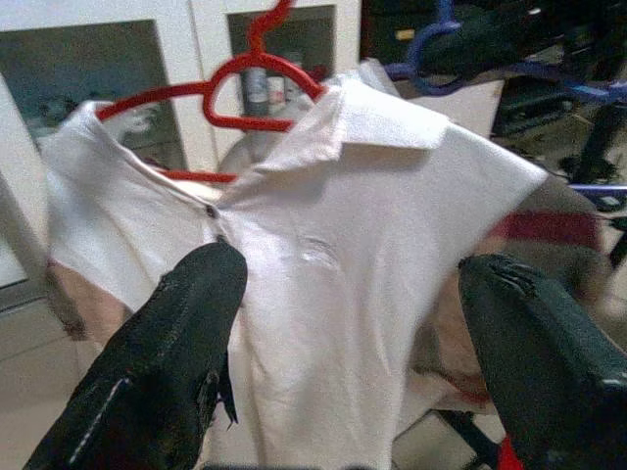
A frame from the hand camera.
Not the pixel distance, the real one: how far is point (498, 50) from point (210, 403), in centimetres? Just the number.

26.9

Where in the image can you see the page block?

Not in view.

Find a white shirt. Give the pixel, then the depth in centimetres.

(333, 256), 27.8 cm

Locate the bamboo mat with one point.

Bamboo mat not visible.

